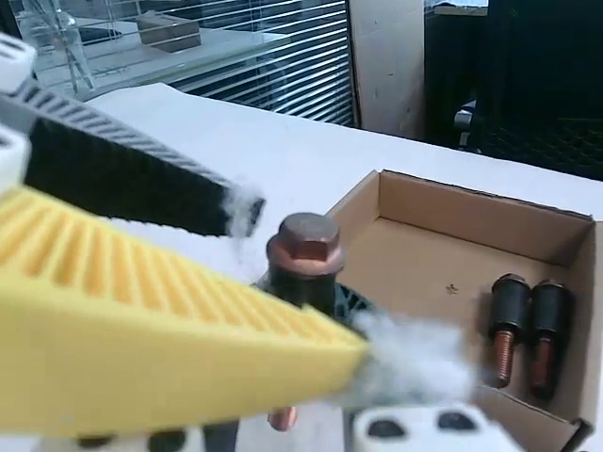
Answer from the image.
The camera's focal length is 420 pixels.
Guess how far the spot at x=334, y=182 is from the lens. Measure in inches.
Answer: Approx. 16.0 inches.
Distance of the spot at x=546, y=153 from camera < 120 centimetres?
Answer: Yes.
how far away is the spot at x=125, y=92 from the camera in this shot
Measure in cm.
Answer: Approx. 67.6 centimetres.
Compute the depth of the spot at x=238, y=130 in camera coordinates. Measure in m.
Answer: Approx. 0.528 metres.
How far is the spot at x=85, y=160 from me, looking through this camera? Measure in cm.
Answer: Approx. 9.2 centimetres.
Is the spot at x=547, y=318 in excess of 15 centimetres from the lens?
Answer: Yes.
